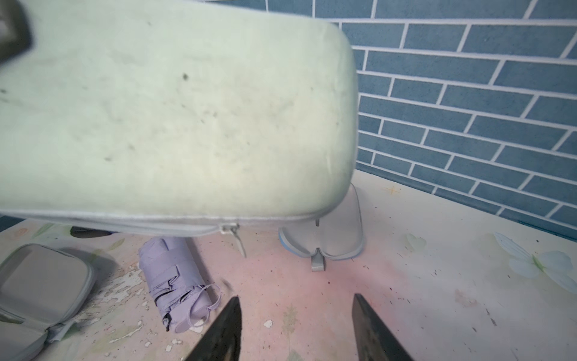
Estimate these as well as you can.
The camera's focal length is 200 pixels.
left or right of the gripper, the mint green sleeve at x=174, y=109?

From what I can see, left.

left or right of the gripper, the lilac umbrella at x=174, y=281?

From what I can see, left.

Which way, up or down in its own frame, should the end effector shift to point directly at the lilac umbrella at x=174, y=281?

Move down.

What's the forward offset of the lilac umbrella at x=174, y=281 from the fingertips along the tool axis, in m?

Roughly 0.147m ahead of the tips.

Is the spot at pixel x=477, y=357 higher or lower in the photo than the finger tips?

The spot at pixel x=477, y=357 is lower in the photo.

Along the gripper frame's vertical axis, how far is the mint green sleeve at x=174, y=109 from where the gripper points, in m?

Move 0.078m up.

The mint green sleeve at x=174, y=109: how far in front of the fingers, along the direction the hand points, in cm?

About 1.8cm.

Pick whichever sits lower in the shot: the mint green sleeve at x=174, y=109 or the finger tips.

In the shot, the finger tips appear lower than the mint green sleeve at x=174, y=109.

